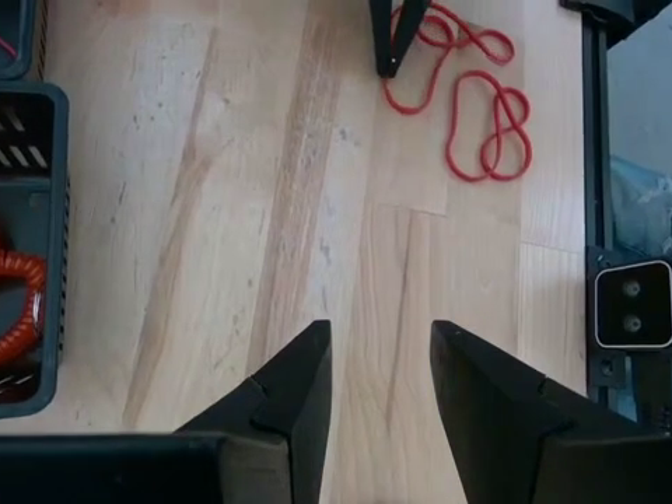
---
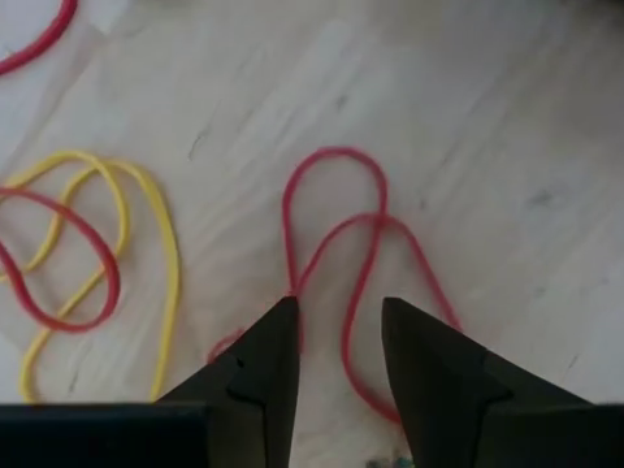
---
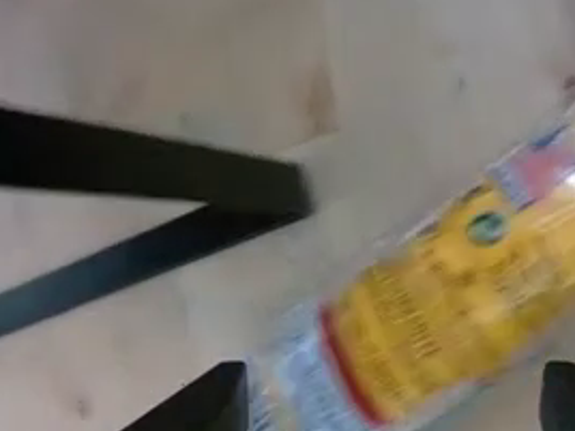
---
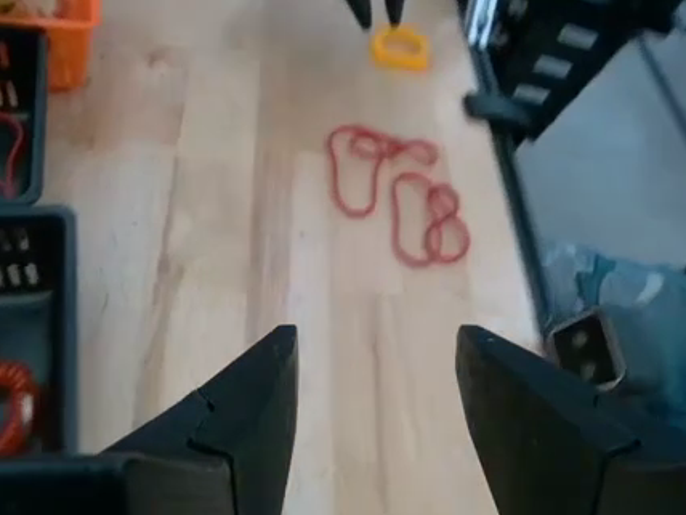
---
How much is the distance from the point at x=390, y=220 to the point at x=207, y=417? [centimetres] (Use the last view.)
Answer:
They're about 27.8 cm apart.
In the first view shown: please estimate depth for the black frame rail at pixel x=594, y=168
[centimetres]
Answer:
Around 28.1 cm.
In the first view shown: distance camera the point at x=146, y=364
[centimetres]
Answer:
It's about 19.7 cm away.
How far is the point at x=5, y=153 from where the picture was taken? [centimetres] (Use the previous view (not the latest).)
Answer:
Roughly 9.4 cm.
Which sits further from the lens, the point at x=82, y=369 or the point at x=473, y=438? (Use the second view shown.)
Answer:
The point at x=82, y=369 is further.
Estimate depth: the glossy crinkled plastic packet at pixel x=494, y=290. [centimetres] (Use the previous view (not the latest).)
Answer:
It's 10.3 cm away.
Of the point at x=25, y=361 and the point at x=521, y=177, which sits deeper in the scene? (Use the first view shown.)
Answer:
The point at x=521, y=177, by depth.
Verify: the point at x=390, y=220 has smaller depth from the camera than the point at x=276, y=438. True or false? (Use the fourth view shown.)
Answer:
false
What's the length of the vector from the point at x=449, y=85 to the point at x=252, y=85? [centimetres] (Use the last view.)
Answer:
Around 16.9 cm.
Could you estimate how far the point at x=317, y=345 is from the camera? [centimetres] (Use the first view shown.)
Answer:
It's 9.0 cm away.
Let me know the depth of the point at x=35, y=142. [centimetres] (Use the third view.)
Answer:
Its depth is about 9.7 cm.
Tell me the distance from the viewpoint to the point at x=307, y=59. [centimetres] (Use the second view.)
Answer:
I'd say 11.6 cm.
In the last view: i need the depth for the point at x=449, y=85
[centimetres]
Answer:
I'd estimate 43.1 cm.
